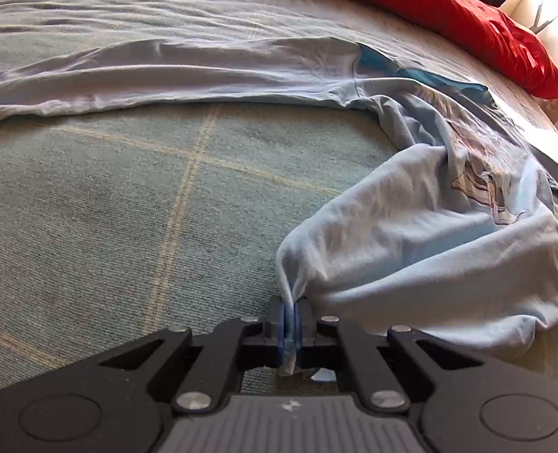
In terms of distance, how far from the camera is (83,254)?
153 millimetres

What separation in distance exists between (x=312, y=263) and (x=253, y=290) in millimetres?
34

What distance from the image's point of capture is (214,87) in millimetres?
258

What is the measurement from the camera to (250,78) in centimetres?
27.4

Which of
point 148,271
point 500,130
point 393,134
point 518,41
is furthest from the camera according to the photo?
point 518,41

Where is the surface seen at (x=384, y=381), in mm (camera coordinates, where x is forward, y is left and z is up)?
(66, -24, -35)

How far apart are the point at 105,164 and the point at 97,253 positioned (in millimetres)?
63

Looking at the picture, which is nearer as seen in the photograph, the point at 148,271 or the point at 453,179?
the point at 148,271

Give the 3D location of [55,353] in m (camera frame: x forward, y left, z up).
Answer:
(0.122, 0.108, -0.060)

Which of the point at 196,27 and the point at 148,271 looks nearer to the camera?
the point at 148,271

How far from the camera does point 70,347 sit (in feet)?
0.415

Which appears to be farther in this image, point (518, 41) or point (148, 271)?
point (518, 41)

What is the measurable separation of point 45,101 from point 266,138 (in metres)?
0.183

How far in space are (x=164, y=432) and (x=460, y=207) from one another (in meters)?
0.276

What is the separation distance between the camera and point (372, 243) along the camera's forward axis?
0.188 metres

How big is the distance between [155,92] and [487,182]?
31.5 cm

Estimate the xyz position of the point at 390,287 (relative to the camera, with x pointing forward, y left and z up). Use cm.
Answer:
(16.9, -6.0, -3.3)

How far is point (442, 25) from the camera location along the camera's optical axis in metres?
0.629

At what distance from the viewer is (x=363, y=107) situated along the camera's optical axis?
11.66 inches

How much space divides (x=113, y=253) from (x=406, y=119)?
0.294 m

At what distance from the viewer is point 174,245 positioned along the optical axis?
17.1 cm

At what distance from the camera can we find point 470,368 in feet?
0.213

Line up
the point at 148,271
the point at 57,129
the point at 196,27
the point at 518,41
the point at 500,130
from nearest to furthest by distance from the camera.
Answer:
the point at 148,271 < the point at 57,129 < the point at 196,27 < the point at 500,130 < the point at 518,41
